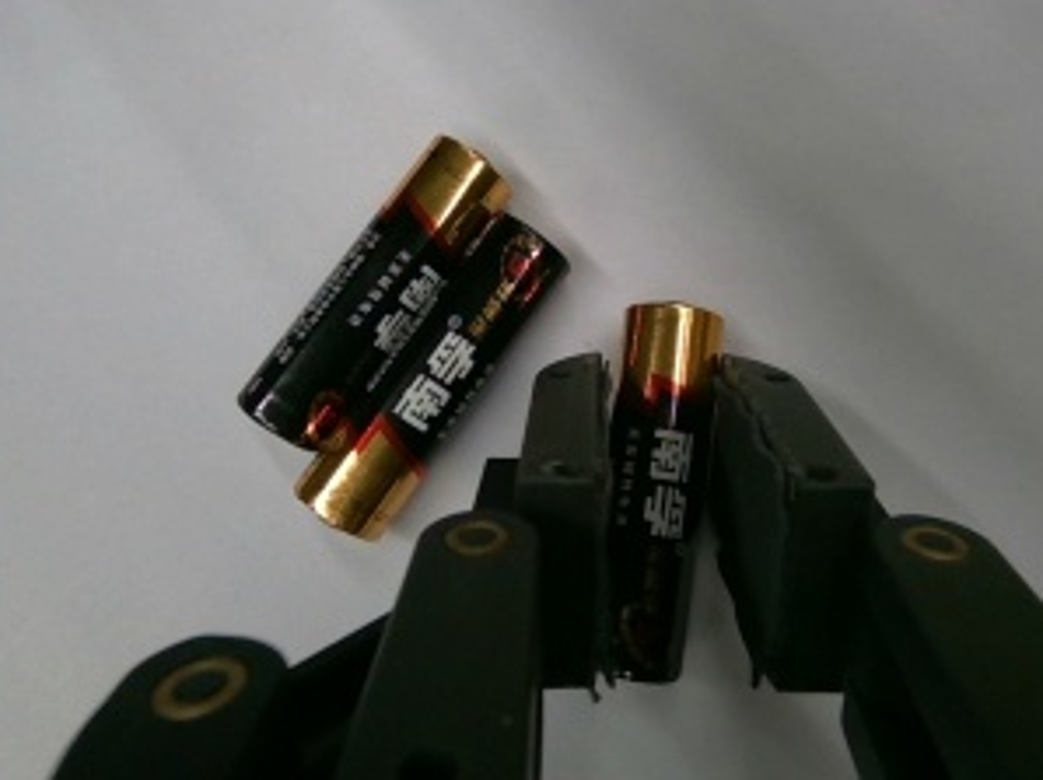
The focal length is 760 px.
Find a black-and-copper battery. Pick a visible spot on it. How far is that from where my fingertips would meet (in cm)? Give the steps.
Where the fingertips would meet: pixel (644, 404), depth: about 11.2 cm
Black-and-copper battery: pixel (323, 372), depth: about 10.5 cm
Ahead = object depth - fingertip depth = 10.5 - 11.2 = -0.7 cm
Right of the fingertips: about -4.5 cm
Down from the fingertips: about -0.5 cm
Total distance = sqrt(ahead^2 + right^2 + down^2) = sqrt((-0.7)^2 + (-4.5)^2 + (-0.5)^2) = 4.6 cm
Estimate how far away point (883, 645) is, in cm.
6.3
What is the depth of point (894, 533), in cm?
6.6
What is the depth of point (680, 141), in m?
0.12
